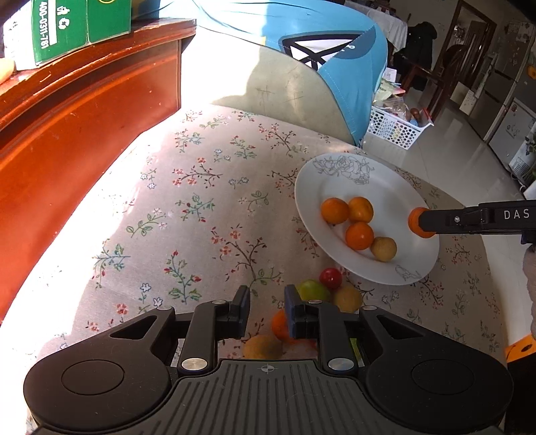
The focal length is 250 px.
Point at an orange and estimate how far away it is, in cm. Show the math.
Position in the image: (360, 234)
Edges: (359, 222), (359, 250)
Size in pixels = 250 − 222 = 28 px
Actual size ≈ 2.9 cm
Depth = focal length × actual size / size in pixels = 250 × 2.9 / 28 = 25.9 cm
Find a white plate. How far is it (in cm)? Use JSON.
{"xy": [343, 175], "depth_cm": 32.5}
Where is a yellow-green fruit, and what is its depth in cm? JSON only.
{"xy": [261, 346], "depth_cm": 16.9}
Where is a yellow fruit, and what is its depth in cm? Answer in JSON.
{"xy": [347, 298], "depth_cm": 20.2}
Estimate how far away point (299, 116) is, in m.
0.37
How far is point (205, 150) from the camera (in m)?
0.32
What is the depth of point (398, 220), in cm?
29.6
